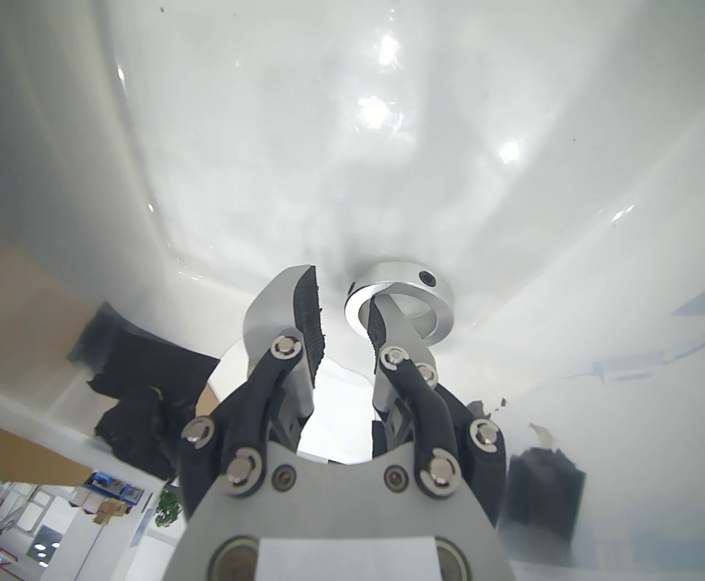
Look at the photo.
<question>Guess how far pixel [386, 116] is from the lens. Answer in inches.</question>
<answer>Estimated at 3.0 in.</answer>
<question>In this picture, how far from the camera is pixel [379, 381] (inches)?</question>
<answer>3.5 in or so.</answer>
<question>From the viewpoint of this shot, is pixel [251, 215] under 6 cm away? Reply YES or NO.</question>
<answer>NO</answer>
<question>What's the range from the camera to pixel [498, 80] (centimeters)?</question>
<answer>The camera is 6.5 cm from pixel [498, 80].</answer>
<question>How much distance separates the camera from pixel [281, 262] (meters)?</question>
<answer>It's roughly 0.129 m from the lens.</answer>
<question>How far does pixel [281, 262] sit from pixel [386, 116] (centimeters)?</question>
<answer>I get 7.7 cm.</answer>
